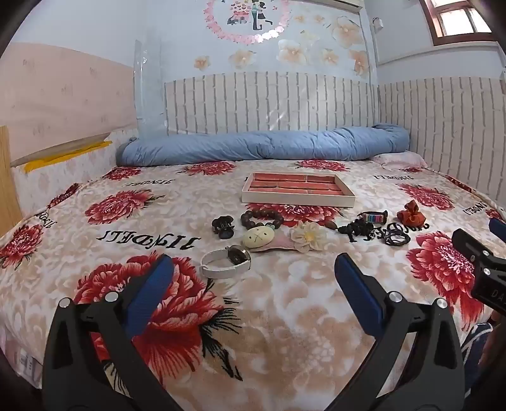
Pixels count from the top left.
Question: Is the width of the cream oval charm over 1.8 cm?
Answer: yes

Question: Using the fabric flower as the baseline, is the pink-lined jewelry tray near [297, 200] farther from the camera or closer to it?
Answer: farther

Question: To be at the cream oval charm, must the pink-lined jewelry tray near [297, 200] go farther from the camera or closer to it?
Answer: closer

